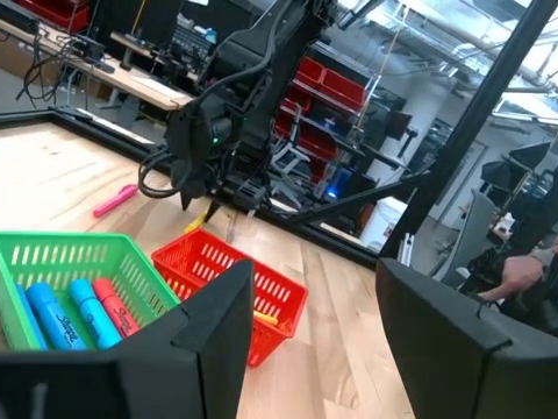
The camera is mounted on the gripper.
**By what amount is point (x=142, y=20) deeper than point (x=306, y=249), in millimetres? Number only.**
3296

**Say the depth of point (x=492, y=106). Report lengths in millimetres. Number only.**
706

**Would you say point (x=44, y=32) lies more than 3000 mm from where the camera is?**
Nope.

**dist point (x=185, y=201) to point (x=142, y=20), in millimetres? Number only.**
4159

**Need depth of point (x=177, y=97) from the camera. Report lengths in millimetres. Number only.**
2154

**Am I right that point (x=38, y=320) is closer to the camera than point (x=185, y=201), or not?**
Yep.

